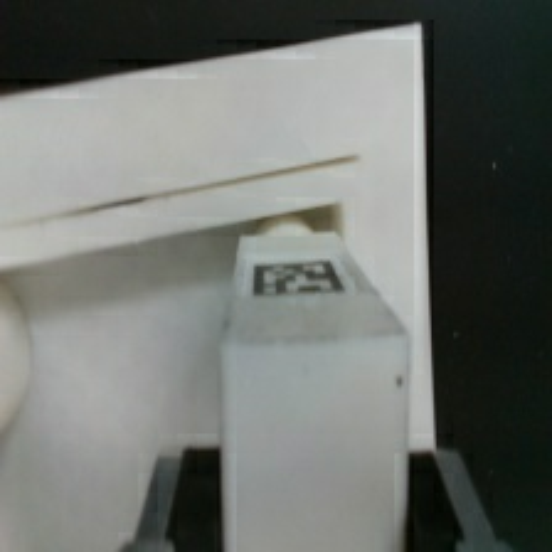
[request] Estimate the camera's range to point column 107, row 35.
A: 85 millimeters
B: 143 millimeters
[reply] B: 143 millimeters
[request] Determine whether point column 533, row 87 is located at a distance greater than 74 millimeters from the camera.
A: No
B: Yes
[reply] B: Yes
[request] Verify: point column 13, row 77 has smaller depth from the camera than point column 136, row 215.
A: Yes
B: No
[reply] B: No
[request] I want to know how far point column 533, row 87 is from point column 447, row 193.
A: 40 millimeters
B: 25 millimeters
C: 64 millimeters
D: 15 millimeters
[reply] A: 40 millimeters
